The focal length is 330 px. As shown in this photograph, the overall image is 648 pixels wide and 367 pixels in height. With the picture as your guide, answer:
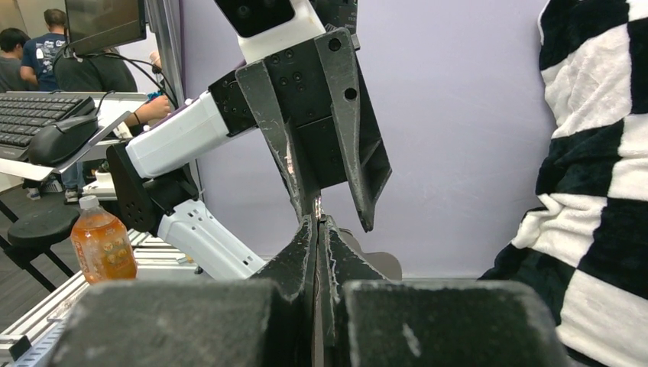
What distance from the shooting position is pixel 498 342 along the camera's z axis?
0.097 feet

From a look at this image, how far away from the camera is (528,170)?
0.674 meters

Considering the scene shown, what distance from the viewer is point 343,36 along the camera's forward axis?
0.197 m

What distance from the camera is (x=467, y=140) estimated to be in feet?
2.185

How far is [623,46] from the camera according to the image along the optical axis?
0.490 meters

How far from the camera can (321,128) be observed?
23.0 cm

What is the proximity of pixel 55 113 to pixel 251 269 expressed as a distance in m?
0.396

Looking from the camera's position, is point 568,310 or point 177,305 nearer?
point 177,305

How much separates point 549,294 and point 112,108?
2.493 ft

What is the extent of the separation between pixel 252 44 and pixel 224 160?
0.543m

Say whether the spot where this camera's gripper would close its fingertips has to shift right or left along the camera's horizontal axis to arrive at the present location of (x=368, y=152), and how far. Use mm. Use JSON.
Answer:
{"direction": "right", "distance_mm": 31}

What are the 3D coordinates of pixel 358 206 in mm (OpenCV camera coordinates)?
(19, 12, 174)

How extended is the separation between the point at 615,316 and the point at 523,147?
0.328 metres

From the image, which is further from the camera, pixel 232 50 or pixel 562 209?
pixel 232 50

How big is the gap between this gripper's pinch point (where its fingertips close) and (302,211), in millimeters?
28

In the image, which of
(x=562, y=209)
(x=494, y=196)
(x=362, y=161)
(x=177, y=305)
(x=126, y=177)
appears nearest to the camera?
(x=177, y=305)

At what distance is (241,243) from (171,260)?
42.1 cm

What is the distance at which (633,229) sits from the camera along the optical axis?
0.451m

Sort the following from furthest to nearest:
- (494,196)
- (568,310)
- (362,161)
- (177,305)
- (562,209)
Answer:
(494,196)
(562,209)
(568,310)
(362,161)
(177,305)

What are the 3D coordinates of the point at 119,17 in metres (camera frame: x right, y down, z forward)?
(-0.316, -0.261, 0.510)

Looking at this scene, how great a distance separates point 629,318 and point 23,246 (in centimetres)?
189.0

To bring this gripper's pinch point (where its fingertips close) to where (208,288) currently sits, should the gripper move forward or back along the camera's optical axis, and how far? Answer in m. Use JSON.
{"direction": "back", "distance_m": 0.116}

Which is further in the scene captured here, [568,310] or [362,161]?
[568,310]

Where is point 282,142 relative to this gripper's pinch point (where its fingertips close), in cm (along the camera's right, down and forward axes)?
(-2.3, -4.2, 5.2)

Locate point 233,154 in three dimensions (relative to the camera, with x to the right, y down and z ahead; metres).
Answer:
(-0.194, -0.067, 0.720)

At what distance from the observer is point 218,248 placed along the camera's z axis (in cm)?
44.7

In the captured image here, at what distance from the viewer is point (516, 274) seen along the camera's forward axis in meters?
0.601
